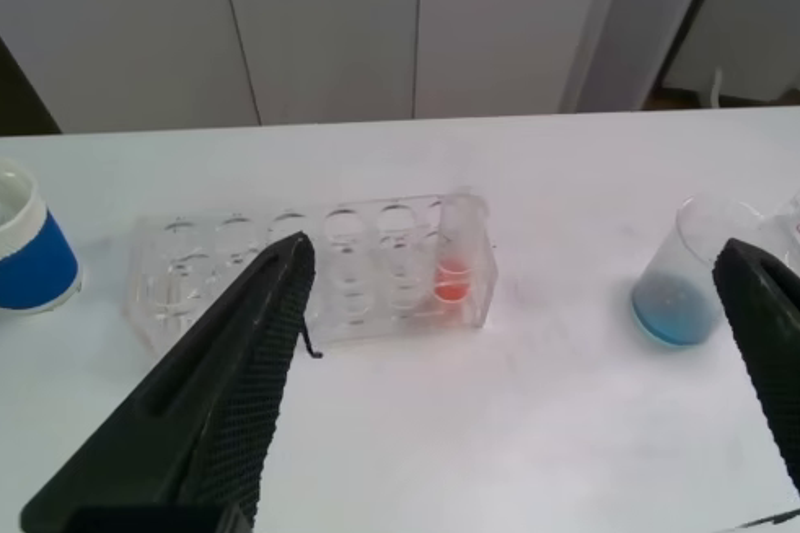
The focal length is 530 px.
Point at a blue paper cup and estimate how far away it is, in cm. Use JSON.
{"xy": [12, 243], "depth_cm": 32.5}
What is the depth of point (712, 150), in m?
0.572
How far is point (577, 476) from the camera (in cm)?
35.8
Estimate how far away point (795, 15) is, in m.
1.537
